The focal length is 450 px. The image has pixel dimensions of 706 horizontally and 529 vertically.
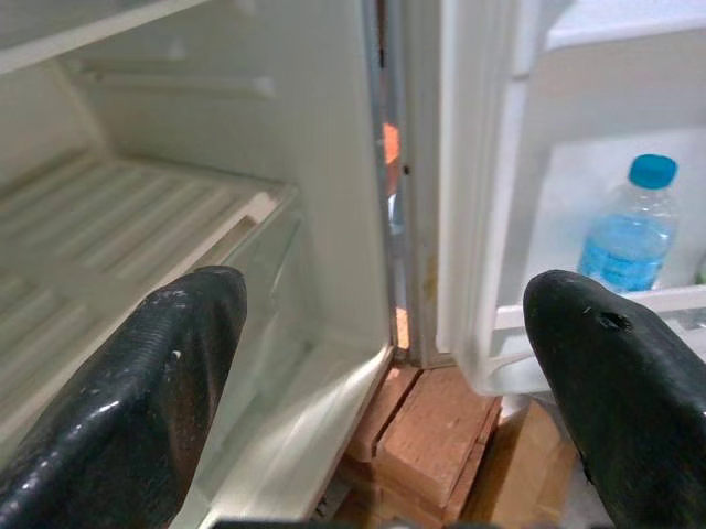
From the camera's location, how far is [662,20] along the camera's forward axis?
0.784ft

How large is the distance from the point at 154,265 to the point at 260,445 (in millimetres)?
237

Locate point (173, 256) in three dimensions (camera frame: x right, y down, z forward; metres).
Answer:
(-0.133, -0.005, 0.330)

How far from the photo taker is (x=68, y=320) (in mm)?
290

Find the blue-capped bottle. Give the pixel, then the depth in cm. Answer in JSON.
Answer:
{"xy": [630, 227], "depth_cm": 34.5}

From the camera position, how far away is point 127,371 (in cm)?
6.0

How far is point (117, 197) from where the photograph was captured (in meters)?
0.392

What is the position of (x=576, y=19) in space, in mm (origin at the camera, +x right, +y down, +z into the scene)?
(116, -129, 235)

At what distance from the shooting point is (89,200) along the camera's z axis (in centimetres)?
39.6

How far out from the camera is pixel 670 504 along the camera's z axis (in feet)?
0.203

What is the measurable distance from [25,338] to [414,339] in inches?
14.78

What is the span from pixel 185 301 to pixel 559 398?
0.240 feet

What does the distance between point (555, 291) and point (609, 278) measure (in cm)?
33.1

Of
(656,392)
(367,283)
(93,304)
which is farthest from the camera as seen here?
(367,283)

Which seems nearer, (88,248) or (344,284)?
(88,248)

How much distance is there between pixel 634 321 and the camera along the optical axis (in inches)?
2.81

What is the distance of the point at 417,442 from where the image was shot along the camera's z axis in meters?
0.516

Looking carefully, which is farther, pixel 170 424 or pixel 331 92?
pixel 331 92
